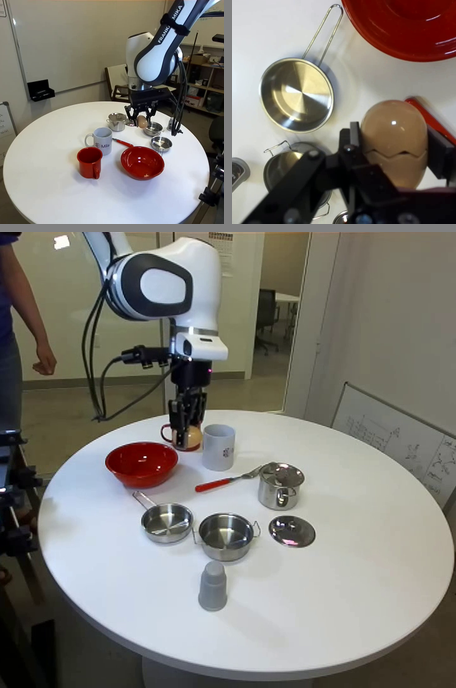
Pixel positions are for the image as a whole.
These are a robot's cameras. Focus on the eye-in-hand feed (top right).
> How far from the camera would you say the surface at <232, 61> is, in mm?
Roughly 327 millimeters
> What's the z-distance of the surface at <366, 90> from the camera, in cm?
Roughly 30.4 centimeters
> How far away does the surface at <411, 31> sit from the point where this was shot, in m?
Roughly 0.258 meters
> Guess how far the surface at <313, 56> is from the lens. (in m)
Roughly 0.301 meters
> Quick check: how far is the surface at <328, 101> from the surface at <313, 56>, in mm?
Roughly 62 millimeters
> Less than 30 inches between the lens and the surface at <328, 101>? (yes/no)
Yes
